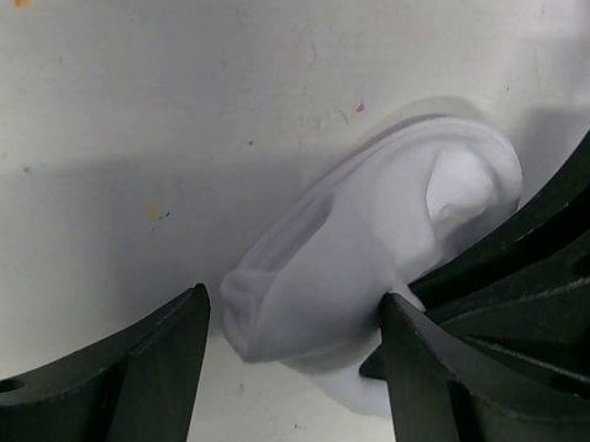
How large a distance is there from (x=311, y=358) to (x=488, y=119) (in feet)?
0.379

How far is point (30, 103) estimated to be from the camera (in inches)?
4.49

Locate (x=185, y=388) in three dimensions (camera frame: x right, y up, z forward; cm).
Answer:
(-2.8, -4.3, 12.4)

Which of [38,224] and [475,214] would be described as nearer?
[38,224]

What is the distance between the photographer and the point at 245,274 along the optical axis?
150 mm

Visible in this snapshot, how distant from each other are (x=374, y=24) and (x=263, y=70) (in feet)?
0.131

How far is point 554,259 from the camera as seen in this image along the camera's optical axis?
0.149 meters

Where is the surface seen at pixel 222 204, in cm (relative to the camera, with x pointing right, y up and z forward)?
(-2.2, 0.5, 14.6)

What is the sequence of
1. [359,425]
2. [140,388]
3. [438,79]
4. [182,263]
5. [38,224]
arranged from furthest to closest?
1. [359,425]
2. [438,79]
3. [182,263]
4. [38,224]
5. [140,388]

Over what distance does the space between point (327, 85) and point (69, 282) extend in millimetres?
94

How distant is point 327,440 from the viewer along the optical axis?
21.0cm

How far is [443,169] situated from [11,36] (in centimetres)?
13.6

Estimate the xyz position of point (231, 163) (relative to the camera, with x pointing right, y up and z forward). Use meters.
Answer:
(-0.018, 0.017, 0.143)

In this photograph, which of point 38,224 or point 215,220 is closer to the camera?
point 38,224

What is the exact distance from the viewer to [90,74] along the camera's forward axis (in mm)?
118

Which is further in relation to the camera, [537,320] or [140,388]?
[537,320]

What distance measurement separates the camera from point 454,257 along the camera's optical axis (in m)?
0.185

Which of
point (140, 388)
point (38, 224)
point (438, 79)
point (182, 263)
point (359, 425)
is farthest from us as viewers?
point (359, 425)

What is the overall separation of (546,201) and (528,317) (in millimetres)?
44

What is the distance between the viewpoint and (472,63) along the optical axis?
0.176 meters

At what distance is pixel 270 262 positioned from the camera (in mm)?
149

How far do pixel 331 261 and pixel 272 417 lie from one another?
0.269ft

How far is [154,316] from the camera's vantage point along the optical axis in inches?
4.63
